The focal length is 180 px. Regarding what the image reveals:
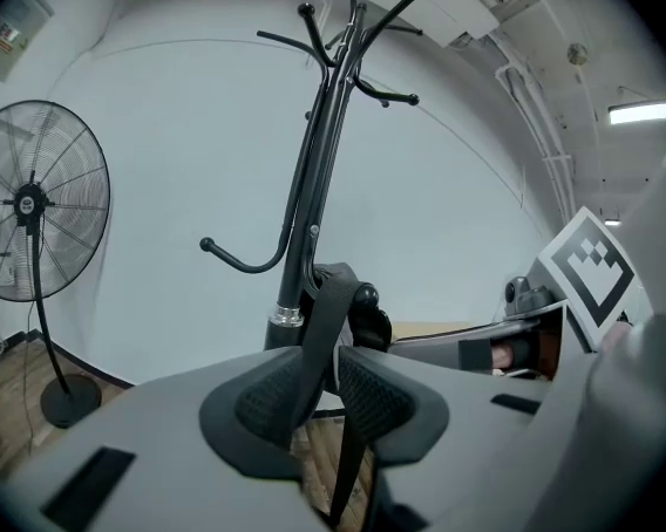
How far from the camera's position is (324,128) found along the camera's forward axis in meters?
0.215

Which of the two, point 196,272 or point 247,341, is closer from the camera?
point 196,272

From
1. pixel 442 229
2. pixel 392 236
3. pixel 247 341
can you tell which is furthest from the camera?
pixel 442 229

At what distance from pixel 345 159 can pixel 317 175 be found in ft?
2.358

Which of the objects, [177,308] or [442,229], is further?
[442,229]

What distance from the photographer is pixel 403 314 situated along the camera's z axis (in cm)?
107.8

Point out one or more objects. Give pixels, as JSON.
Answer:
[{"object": "black strap", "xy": [325, 314]}]

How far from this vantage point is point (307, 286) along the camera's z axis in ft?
0.772

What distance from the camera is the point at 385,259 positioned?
0.964 metres

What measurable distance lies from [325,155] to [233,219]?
2.040 feet

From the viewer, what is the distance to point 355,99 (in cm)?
76.9

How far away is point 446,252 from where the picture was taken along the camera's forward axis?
44.71 inches

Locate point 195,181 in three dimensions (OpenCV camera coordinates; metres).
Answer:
(-0.592, -0.369, 0.598)

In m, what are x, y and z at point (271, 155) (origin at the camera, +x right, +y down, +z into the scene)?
(-0.271, -0.499, 0.690)

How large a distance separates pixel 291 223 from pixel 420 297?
1.108 meters

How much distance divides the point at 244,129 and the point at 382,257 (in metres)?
0.940

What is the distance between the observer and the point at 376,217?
2.985 feet

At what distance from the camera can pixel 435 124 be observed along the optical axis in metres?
0.972
